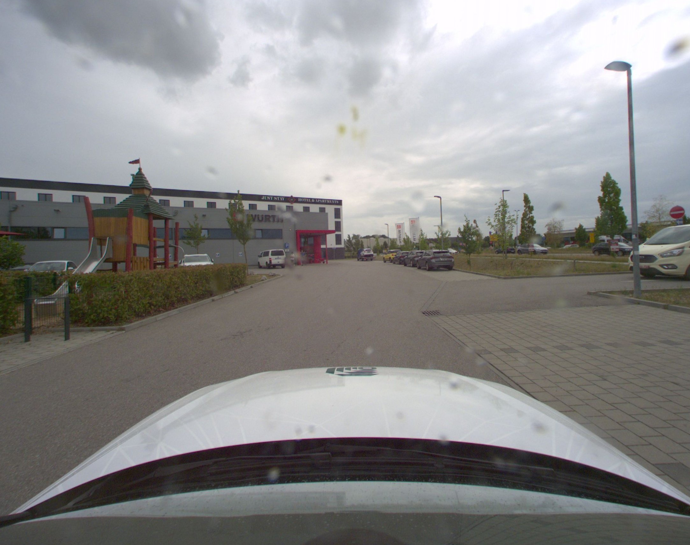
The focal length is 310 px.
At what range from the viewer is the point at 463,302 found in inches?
333

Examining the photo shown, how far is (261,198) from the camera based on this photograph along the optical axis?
6591cm

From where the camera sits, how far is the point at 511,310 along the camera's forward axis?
733cm

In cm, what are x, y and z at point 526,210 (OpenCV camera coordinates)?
(2058, -701, 3459)

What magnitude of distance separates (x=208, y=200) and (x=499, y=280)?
197 ft

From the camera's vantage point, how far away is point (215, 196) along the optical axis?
2414 inches

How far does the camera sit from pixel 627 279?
37.9ft

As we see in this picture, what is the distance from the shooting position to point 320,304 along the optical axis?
9211mm

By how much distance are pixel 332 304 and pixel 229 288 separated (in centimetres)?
593

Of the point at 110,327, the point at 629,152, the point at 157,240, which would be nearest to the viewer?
the point at 110,327

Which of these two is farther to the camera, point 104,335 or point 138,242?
point 138,242

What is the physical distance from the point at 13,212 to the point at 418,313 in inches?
1415

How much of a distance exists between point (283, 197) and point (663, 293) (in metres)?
66.5

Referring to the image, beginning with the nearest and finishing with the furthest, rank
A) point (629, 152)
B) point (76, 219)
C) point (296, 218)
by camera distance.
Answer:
point (629, 152), point (76, 219), point (296, 218)

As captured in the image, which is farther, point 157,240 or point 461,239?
point 461,239

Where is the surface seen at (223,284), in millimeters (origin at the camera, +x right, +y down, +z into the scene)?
(-4707, 437, 12011)

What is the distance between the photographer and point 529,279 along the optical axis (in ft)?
42.9

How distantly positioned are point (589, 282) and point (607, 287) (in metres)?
1.59

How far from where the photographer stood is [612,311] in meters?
6.72

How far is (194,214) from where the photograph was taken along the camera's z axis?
33085mm

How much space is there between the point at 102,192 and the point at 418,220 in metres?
53.7

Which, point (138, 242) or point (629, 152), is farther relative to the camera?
point (138, 242)

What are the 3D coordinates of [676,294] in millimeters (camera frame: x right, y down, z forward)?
(8550, 541, 7974)
